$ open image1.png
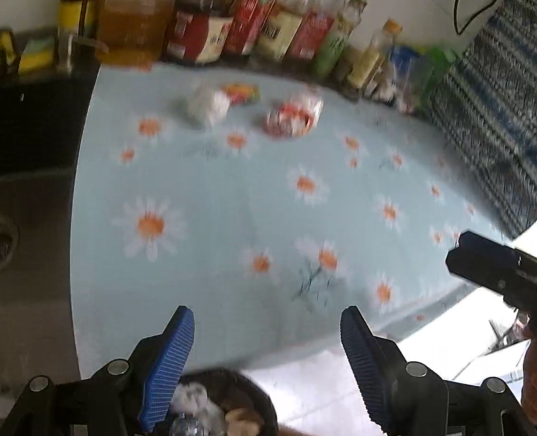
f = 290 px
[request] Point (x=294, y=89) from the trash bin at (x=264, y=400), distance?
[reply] As the crow flies, point (x=294, y=89) to the trash bin at (x=264, y=400) is 58.3cm.
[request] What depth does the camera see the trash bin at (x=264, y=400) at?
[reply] The trash bin at (x=264, y=400) lies at roughly 47.5cm from the camera.
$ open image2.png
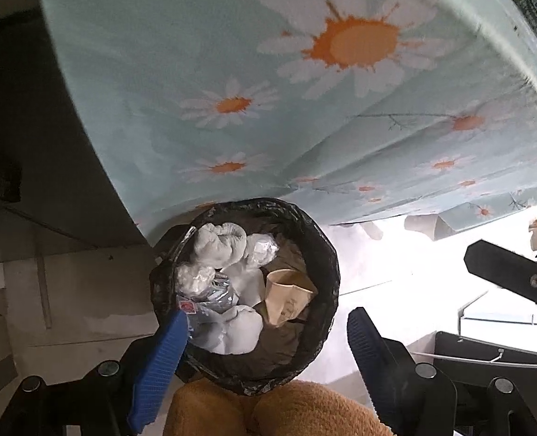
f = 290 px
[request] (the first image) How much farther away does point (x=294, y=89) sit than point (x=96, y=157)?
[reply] How much farther point (x=294, y=89) is than point (x=96, y=157) from the camera: 23.5cm.
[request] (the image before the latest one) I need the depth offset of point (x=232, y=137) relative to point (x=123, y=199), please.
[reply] Measured from the camera, point (x=232, y=137) sits behind point (x=123, y=199) by 10.3cm.
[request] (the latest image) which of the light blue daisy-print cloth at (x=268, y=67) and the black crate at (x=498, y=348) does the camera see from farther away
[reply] Depth comparison of the light blue daisy-print cloth at (x=268, y=67) and the black crate at (x=498, y=348): the farther is the black crate.
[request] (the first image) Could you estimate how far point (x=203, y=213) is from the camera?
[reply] From where the picture was taken, point (x=203, y=213) is about 26.5cm away.
